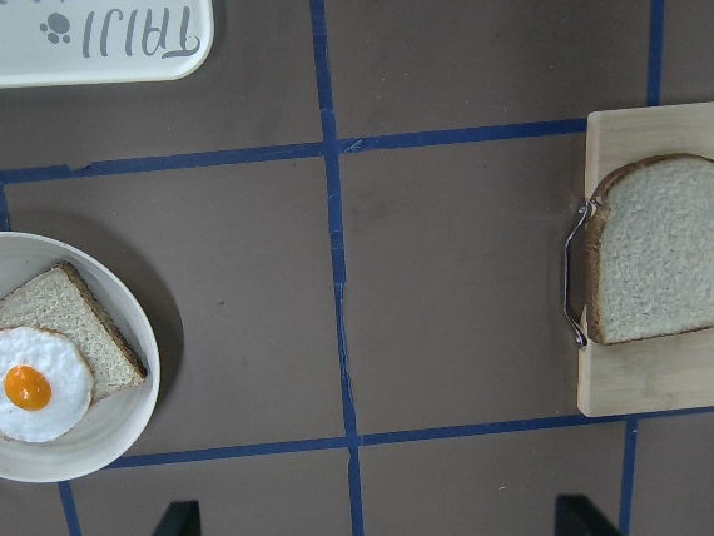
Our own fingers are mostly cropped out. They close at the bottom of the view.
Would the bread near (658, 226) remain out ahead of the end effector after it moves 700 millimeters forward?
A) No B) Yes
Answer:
A
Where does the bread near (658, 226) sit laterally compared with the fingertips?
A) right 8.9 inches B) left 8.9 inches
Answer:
A
